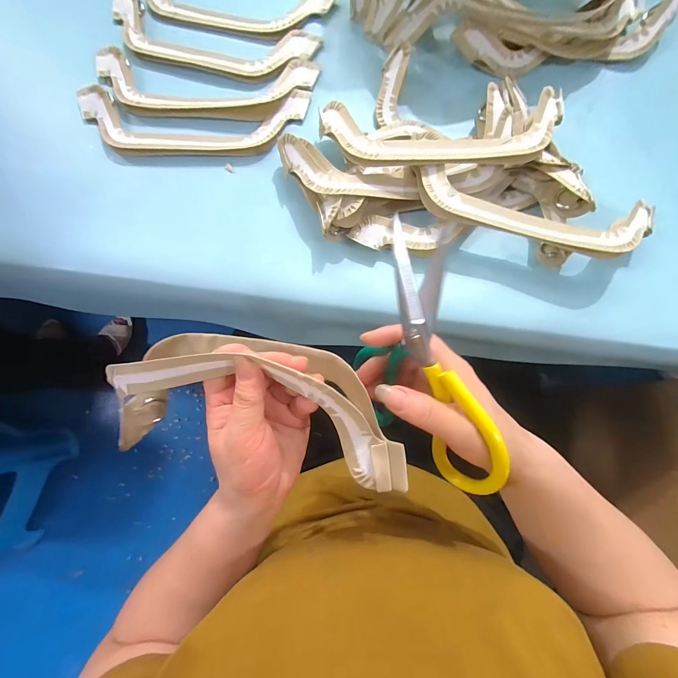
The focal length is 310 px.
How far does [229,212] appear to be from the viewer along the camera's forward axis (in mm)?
354

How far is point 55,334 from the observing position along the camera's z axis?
3.420ft

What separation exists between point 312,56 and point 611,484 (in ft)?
2.320

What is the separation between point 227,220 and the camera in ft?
1.162

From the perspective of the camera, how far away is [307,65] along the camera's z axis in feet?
1.224

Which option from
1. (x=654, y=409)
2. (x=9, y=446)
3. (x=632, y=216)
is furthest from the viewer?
(x=9, y=446)

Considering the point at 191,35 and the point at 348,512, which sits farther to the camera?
the point at 191,35

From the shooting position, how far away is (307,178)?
1.024 ft

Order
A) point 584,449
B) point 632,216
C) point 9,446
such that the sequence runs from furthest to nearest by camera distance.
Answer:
point 9,446
point 584,449
point 632,216

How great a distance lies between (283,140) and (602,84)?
0.378 m

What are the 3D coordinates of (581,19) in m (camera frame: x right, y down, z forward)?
(0.260, -0.344, 0.332)

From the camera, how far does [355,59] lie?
376mm

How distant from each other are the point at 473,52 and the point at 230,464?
0.488 m

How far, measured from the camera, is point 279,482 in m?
0.223

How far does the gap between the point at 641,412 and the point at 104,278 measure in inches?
29.47

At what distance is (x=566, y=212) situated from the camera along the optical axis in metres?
0.310

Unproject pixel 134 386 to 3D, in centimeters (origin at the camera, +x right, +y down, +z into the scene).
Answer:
(-14.3, 3.3, 21.6)

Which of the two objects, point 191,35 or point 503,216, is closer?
point 503,216

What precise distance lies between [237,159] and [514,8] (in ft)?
1.114

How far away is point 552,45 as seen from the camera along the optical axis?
14.15 inches

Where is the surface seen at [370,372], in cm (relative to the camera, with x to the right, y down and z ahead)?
(2.6, 2.7, 25.2)

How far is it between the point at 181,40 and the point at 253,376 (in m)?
0.455
